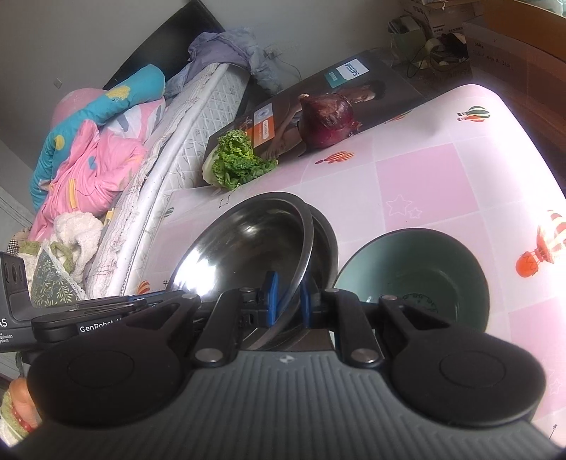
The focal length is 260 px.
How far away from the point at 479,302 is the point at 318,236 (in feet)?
0.452

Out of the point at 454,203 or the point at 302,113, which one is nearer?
the point at 454,203

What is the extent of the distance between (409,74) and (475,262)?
1367 millimetres

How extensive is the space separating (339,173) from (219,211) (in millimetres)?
204

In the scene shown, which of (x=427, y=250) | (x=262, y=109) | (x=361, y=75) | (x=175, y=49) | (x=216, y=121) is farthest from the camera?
(x=175, y=49)

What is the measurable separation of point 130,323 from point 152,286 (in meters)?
0.411

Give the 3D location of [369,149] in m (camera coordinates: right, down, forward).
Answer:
(0.109, -0.090, 0.334)

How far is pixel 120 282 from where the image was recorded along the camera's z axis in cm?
51.0

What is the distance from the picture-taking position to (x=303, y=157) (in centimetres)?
46.0

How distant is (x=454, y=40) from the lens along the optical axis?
83.8 centimetres

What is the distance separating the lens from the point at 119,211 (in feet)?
1.961

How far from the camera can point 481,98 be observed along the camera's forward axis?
28.1cm

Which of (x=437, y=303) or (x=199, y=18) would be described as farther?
(x=199, y=18)

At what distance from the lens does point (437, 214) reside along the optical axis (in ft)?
0.752

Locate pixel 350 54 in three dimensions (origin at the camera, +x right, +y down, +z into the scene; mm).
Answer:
(393, -1011, 1397)

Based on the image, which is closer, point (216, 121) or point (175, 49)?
point (216, 121)

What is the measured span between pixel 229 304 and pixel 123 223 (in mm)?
617

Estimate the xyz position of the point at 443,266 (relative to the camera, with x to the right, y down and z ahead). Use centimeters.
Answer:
(11.2, 3.6, 16.3)

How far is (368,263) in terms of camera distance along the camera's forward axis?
0.191 m

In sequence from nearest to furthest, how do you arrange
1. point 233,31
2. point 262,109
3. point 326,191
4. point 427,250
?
1. point 427,250
2. point 326,191
3. point 262,109
4. point 233,31

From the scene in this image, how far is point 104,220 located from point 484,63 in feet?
4.132

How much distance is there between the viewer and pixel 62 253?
53.5cm

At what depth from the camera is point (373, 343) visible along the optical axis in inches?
2.43
